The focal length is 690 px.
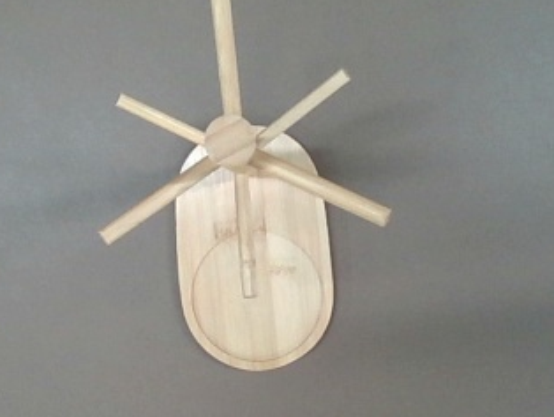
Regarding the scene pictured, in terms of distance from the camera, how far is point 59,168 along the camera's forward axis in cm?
61.9

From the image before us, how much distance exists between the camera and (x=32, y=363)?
2.047 feet

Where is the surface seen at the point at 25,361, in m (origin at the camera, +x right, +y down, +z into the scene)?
(-0.241, 0.145, 0.624)

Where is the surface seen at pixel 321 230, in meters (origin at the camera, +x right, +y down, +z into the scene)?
(0.039, 0.021, 0.616)

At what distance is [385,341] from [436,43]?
265 millimetres

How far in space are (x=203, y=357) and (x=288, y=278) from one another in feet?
0.360

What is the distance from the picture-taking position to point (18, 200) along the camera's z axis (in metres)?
0.619

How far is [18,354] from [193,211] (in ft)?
0.717

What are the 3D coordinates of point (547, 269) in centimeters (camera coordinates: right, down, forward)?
(24.0, 5.6, 63.3)

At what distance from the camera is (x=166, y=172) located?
622mm

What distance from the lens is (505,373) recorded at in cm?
63.5

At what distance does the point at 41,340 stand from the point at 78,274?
7.4cm

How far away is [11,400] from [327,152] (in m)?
0.379

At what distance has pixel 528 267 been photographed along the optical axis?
632mm

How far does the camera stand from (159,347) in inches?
24.67

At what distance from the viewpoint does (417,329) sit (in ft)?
2.072

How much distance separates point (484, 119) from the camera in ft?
2.060

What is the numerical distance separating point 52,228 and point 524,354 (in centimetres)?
44.9
